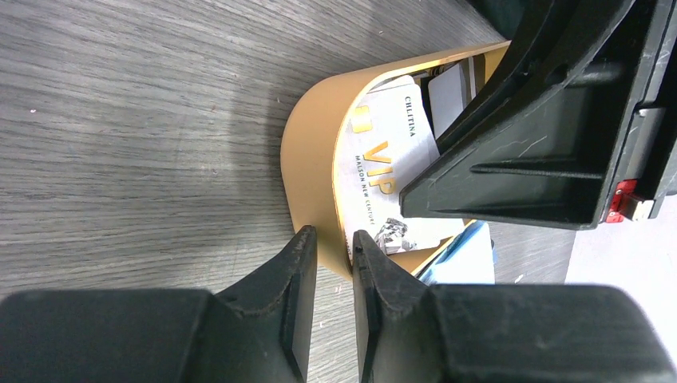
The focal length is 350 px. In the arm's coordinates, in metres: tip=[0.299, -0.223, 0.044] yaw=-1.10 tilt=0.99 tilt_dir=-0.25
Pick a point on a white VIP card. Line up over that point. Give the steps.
White VIP card: at (391, 159)
Going straight down, the gripper lands at: (290, 221)
Offset right in the image ≈ 0.036 m
Offset up in the image ≈ 0.030 m
Image right, in the arm's axes = (cos(yaw), sin(yaw)) = (cos(-1.10), sin(-1.10)) = (0.454, -0.891)
Image up, in the arm's axes = (-sin(yaw), cos(yaw)) = (0.891, 0.454)
Move = offset right × image right + offset up × image up = 0.036 × (0.454, -0.891) + 0.030 × (0.891, 0.454) = (0.043, -0.018) m
Goal = tip + move = (0.299, -0.223) + (0.043, -0.018) = (0.342, -0.241) m
Length of the move = √(0.043² + (-0.018)²) = 0.047 m
Lined up before the move (within 0.02 m)? 0.047 ≥ 0.02, so no
